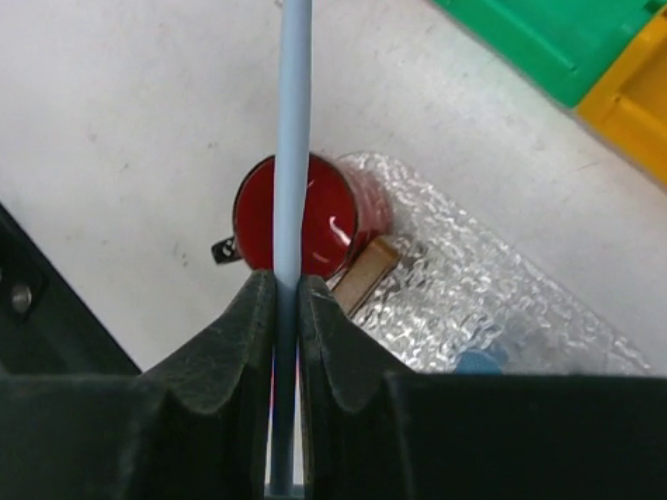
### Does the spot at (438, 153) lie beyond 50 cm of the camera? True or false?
false

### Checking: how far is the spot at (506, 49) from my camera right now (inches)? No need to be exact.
14 in

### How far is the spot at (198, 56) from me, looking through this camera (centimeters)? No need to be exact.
47 cm

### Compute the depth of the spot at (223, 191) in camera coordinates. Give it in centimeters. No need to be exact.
47 cm

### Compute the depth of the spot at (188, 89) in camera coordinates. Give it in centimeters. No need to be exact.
48 cm

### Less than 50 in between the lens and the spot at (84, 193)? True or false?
true

